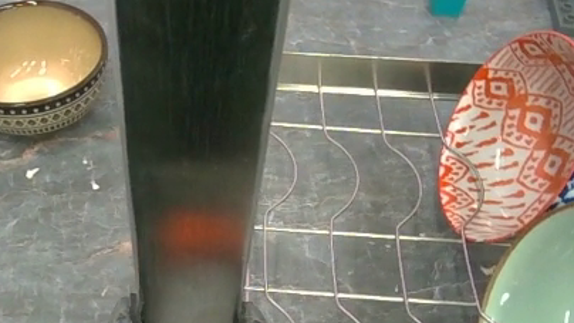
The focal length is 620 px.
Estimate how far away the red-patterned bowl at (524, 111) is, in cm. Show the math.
Real span: about 12.0 cm
Opposite edges: (466, 237), (566, 37)
Span in pixels = sqrt((566 - 466)^2 + (237 - 37)^2) = 224 px
Depth = focal length * real span / span in pixels = 620 * 12.0 / 224 = 33.2 cm
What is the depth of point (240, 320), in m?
0.119
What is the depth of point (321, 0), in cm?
55.6
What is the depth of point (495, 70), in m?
0.361
